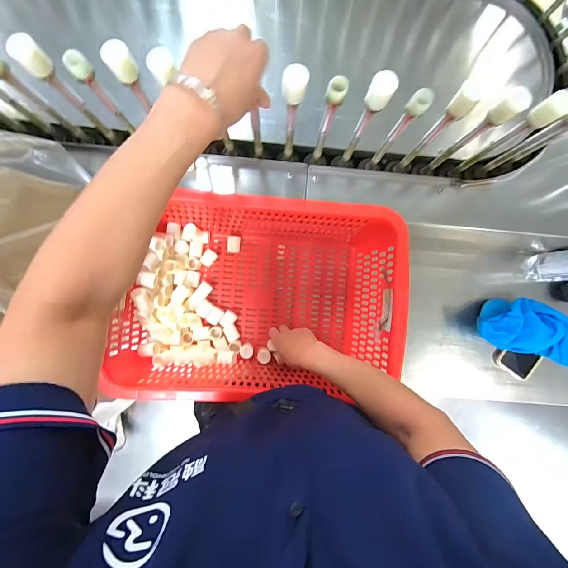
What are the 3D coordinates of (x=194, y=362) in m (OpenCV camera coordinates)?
(-0.183, 0.161, 0.632)

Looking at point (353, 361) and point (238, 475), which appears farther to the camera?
point (353, 361)

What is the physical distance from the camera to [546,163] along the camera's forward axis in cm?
60.5

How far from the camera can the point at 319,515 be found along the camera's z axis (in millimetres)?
204

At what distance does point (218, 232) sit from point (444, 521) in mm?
606

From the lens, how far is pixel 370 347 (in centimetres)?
62.4

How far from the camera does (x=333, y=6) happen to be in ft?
2.033

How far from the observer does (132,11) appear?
605mm

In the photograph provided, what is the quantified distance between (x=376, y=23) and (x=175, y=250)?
0.639 m

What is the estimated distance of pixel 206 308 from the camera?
679 mm

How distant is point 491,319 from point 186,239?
0.684m

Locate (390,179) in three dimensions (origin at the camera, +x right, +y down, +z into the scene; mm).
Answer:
(187, -185, 543)

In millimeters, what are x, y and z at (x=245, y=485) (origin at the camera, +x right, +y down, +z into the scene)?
(-28, 145, 222)

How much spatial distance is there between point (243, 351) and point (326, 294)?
0.754ft

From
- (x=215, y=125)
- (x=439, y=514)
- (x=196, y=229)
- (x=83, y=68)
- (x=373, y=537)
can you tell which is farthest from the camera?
(x=196, y=229)

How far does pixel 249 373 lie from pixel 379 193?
41.7 cm

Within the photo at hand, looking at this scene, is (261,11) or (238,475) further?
(261,11)

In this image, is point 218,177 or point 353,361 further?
point 218,177

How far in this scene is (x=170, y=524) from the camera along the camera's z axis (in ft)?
0.618

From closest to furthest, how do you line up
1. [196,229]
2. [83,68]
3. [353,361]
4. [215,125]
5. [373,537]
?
[373,537], [215,125], [83,68], [353,361], [196,229]

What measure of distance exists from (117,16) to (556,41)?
0.827 m

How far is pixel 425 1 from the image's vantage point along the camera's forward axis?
1.957 feet

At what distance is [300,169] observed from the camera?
551mm
